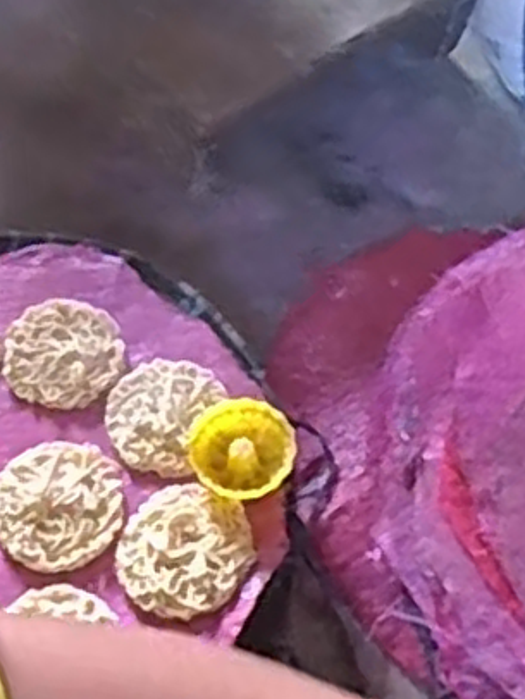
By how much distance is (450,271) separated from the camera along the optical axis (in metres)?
0.790

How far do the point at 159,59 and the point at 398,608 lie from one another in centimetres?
46.5

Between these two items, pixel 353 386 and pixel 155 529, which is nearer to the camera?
pixel 155 529

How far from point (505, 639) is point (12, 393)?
33.4 cm

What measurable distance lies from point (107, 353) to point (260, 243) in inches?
8.11

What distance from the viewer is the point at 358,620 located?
2.244 feet

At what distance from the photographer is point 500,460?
699 mm

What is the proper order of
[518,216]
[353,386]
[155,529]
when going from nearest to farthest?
[155,529] < [353,386] < [518,216]

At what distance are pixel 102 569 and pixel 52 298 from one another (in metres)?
0.187

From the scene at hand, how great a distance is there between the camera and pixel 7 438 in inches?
25.93

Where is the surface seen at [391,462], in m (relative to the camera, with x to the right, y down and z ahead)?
(0.085, 0.073, 0.710)

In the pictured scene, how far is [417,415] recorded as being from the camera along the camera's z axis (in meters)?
0.715

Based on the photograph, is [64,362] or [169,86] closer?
[64,362]

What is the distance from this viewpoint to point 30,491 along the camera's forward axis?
2.064ft

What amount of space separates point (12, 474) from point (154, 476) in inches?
3.32

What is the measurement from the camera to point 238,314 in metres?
0.802

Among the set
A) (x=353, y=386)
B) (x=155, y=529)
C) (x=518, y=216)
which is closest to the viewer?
(x=155, y=529)

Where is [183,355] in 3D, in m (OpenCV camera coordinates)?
(-0.053, 0.003, 0.701)

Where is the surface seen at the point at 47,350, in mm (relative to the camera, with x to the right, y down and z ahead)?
(-139, 0, 681)

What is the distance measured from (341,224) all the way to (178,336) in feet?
0.723

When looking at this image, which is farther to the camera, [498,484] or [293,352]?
[293,352]

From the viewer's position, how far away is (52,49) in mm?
897

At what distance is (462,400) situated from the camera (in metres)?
0.718
